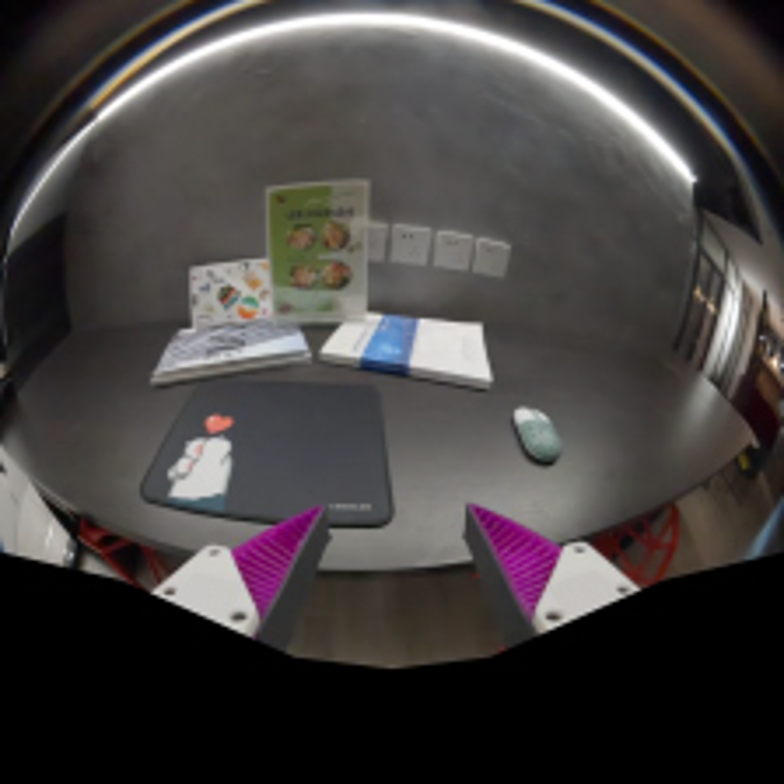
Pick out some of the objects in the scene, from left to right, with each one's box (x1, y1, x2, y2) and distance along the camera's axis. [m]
1. black mouse pad: [140, 382, 392, 528], 0.337 m
2. book: [150, 318, 312, 385], 0.543 m
3. book: [189, 259, 273, 329], 0.608 m
4. book: [266, 182, 371, 322], 0.551 m
5. book: [318, 315, 494, 388], 0.571 m
6. white wall socket: [368, 220, 388, 262], 0.625 m
7. white wall socket: [392, 224, 430, 266], 0.643 m
8. white wall socket: [434, 231, 472, 270], 0.659 m
9. white wall socket: [472, 238, 511, 276], 0.673 m
10. green computer mouse: [514, 406, 564, 466], 0.397 m

